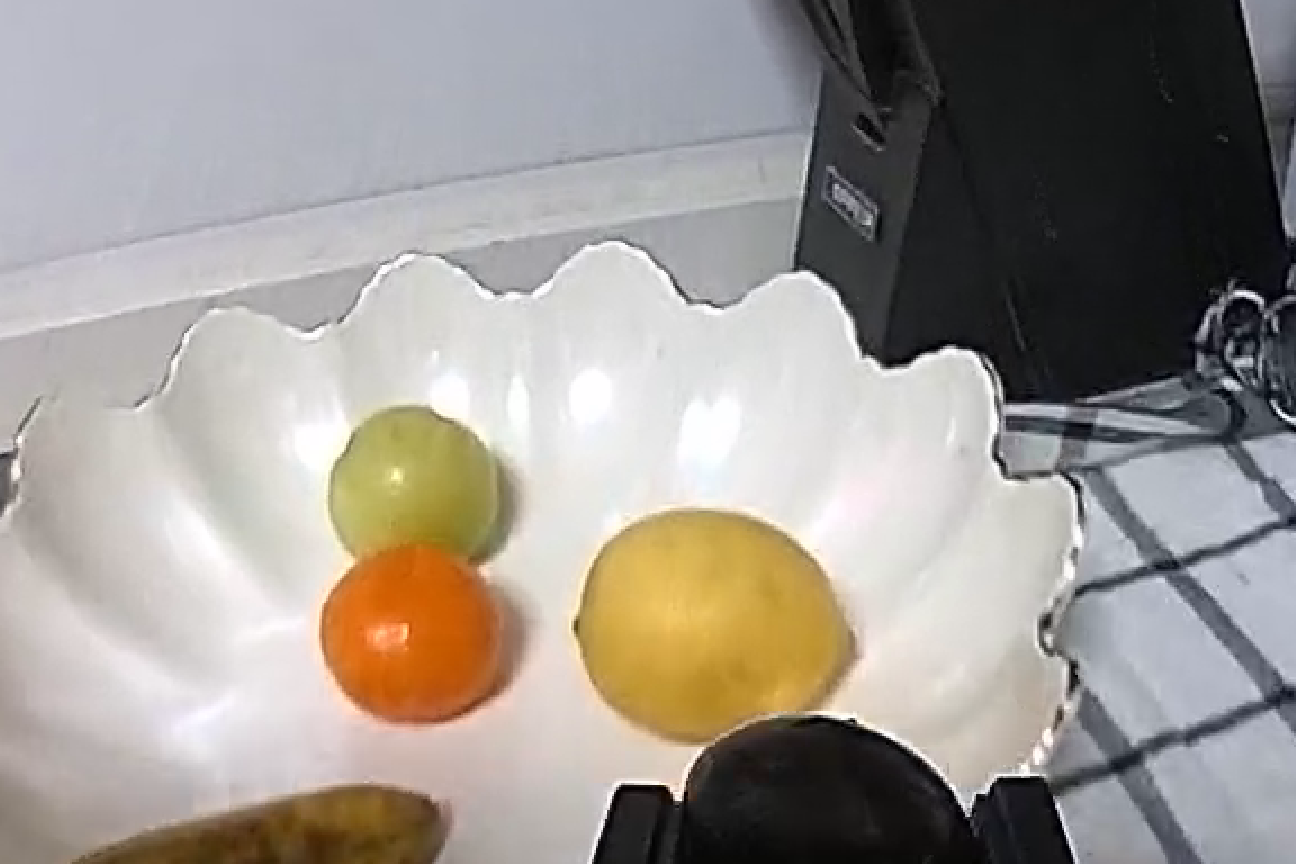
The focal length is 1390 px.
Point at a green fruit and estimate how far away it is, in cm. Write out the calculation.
Pixel: (415, 480)
Endpoints: (329, 479), (509, 489)
Size in pixels = sqrt((509 - 329)^2 + (489 - 479)^2) = 180 px
Actual size ≈ 5.1 cm
Distance = focal length * actual size / size in pixels = 1390 * 5.1 / 180 = 39.4 cm
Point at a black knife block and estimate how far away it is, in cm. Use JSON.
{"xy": [1031, 34], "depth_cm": 39.0}
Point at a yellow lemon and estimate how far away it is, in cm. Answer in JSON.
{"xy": [707, 619], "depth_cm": 30.8}
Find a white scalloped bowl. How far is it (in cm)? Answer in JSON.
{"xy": [86, 577], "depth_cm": 34.1}
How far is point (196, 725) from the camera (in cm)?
33.5
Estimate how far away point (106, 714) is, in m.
0.323
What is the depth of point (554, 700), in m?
0.347
